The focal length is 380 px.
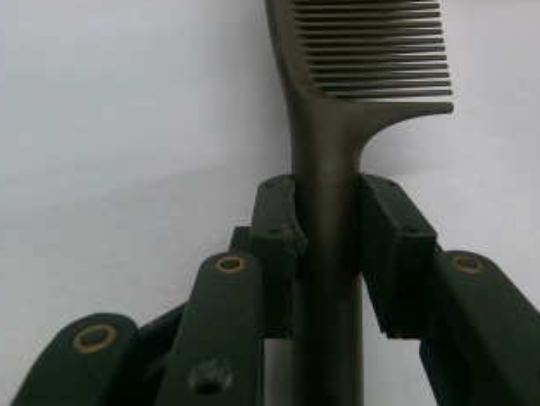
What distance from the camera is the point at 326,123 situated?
0.089 meters

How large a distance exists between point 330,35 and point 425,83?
0.028 m

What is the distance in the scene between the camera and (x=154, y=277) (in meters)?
0.120

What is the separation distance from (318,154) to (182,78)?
0.240ft

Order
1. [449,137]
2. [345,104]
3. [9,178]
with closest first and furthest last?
1. [345,104]
2. [9,178]
3. [449,137]

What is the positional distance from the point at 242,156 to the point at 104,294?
6.3 cm

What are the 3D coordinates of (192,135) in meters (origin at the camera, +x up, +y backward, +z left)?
(0.024, -0.133, 0.027)

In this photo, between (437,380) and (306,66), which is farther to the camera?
(306,66)

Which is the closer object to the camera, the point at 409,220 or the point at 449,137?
the point at 409,220

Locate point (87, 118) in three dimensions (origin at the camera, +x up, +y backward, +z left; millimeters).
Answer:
(29, -131, 62)

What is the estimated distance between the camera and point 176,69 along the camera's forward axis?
13.9 centimetres

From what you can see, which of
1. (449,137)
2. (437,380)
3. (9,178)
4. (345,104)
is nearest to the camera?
(437,380)

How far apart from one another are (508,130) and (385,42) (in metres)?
0.087

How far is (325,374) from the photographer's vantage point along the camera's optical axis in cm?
8.5

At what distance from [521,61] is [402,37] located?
0.100 metres

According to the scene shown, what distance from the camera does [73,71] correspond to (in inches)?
5.29

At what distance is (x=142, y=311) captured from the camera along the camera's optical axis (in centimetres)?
11.7

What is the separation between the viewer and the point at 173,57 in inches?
5.51

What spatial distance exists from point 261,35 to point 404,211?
101 mm

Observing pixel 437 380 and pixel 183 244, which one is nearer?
pixel 437 380

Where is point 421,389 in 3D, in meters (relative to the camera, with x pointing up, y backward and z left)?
(-0.061, -0.120, -0.050)

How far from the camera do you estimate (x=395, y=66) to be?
0.095 m

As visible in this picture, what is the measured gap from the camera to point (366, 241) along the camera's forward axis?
3.51 inches
